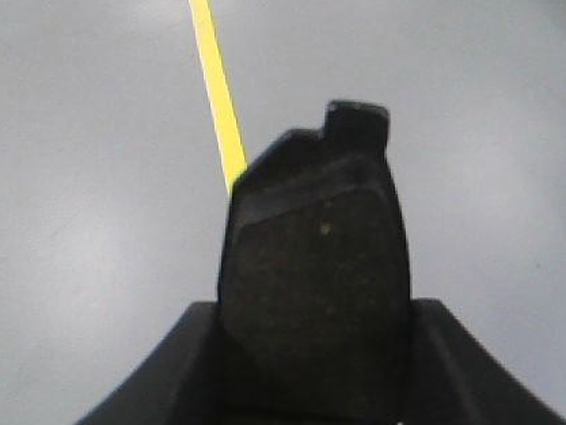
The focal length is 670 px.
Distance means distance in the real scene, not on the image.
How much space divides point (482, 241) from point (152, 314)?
674 millimetres

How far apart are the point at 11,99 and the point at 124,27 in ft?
1.318

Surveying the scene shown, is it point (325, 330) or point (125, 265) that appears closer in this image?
point (325, 330)

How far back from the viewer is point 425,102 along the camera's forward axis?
167.5cm

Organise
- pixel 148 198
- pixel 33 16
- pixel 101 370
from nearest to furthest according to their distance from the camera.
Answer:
pixel 101 370
pixel 148 198
pixel 33 16

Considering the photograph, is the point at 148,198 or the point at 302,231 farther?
the point at 148,198

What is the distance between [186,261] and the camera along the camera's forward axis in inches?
53.39

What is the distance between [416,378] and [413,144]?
1.496 m

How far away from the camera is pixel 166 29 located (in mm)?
1939

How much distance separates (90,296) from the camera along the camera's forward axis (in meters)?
1.309

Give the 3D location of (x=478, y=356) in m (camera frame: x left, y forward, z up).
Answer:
(-0.032, 0.109, -0.023)

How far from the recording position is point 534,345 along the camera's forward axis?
3.942 feet

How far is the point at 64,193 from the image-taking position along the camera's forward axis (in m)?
1.501

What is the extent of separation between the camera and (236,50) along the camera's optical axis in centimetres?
185.7

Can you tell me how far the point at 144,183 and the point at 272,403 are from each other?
4.686ft

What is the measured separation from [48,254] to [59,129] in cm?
39.8

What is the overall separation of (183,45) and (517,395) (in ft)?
6.156

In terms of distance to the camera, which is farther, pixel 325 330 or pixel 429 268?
pixel 429 268

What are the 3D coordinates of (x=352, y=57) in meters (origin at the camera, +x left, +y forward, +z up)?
(-0.189, 1.815, 0.427)

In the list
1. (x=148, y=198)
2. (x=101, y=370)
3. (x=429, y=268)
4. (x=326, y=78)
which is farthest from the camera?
(x=326, y=78)

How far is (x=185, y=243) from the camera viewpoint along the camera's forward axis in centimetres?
138.7

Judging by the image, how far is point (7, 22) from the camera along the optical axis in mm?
1992

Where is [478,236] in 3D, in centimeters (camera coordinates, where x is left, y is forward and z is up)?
(-40.4, 137.4, -5.1)
